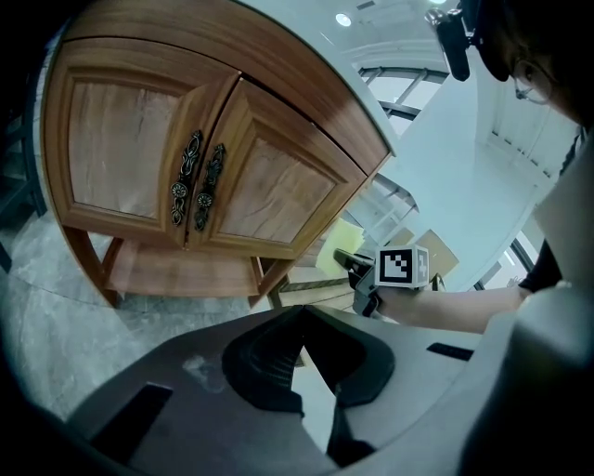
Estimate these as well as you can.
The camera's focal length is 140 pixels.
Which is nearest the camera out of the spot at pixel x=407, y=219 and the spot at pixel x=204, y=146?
The spot at pixel x=204, y=146
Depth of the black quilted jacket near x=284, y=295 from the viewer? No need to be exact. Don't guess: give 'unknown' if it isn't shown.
unknown
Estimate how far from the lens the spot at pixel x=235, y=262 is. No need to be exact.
Around 55 centimeters
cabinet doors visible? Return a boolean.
True
